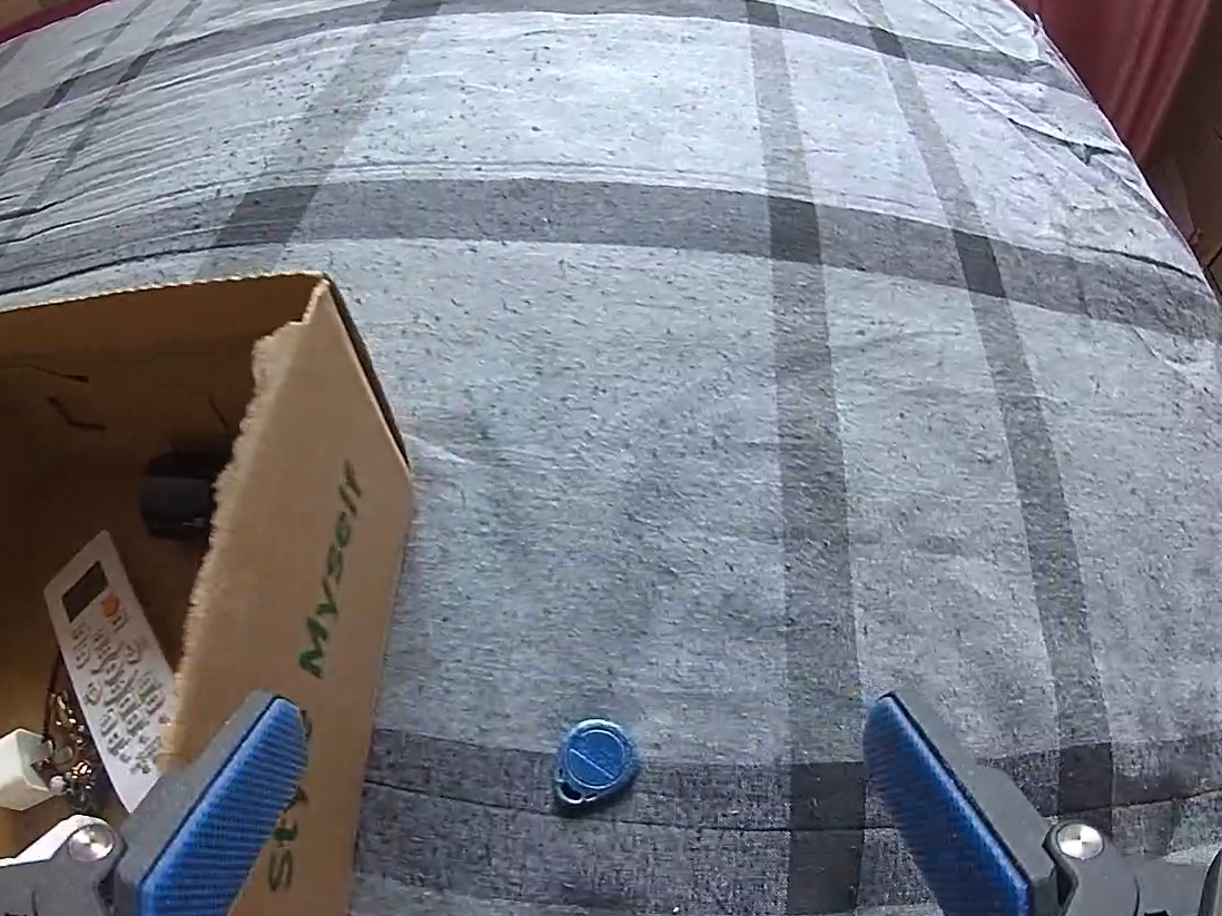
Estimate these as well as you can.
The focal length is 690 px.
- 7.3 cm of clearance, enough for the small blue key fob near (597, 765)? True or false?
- True.
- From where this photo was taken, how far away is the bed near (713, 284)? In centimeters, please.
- That's 33 cm.
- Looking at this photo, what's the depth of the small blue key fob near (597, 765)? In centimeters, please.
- Somewhere near 22 cm.
